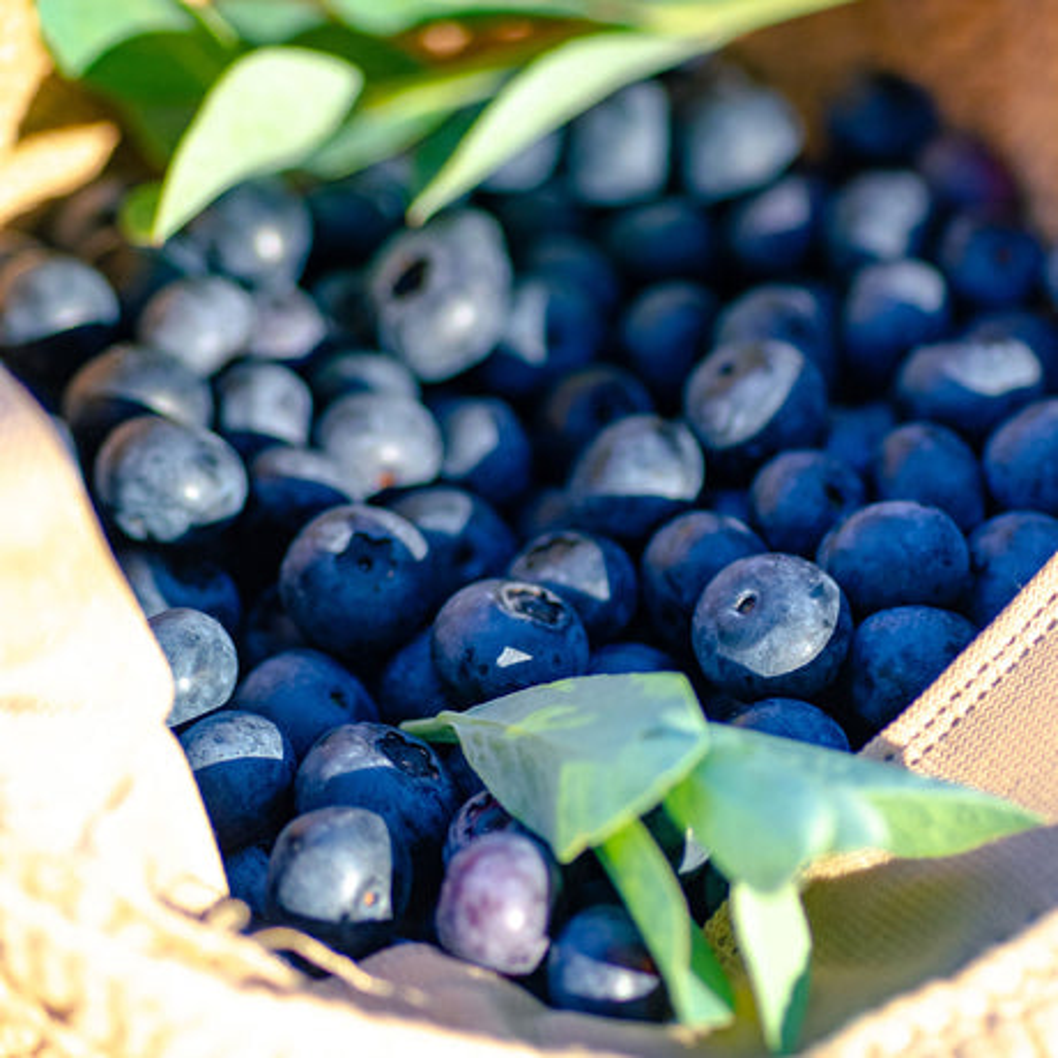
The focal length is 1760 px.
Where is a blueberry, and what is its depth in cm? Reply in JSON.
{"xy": [442, 293], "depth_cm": 18.0}
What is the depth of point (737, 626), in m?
0.14
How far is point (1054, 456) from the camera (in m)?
0.16
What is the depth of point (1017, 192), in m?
0.20
